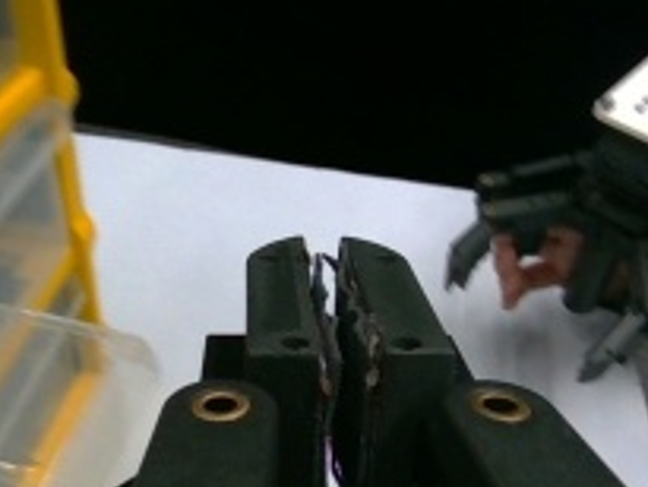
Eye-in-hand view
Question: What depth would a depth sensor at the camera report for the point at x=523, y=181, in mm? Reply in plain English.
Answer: The range from the camera to the point at x=523, y=181 is 398 millimeters.

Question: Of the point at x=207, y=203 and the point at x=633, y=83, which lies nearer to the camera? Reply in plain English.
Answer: Out of the point at x=207, y=203 and the point at x=633, y=83, closest to the camera is the point at x=633, y=83.

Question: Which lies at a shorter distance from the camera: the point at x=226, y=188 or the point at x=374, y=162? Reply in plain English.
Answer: Comparing how far the point at x=226, y=188 and the point at x=374, y=162 are from the camera, the nearer is the point at x=226, y=188.

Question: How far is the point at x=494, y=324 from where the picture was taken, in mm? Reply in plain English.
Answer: From the look of it, the point at x=494, y=324 is 506 millimeters from the camera.

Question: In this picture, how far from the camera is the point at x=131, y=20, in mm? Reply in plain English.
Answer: The distance between the lens and the point at x=131, y=20 is 716 millimeters.

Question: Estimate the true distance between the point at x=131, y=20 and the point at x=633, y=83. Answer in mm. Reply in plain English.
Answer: The distance of the point at x=131, y=20 from the point at x=633, y=83 is about 527 millimeters.

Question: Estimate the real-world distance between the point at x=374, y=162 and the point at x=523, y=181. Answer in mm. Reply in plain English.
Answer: The direct distance between the point at x=374, y=162 and the point at x=523, y=181 works out to 402 millimeters.

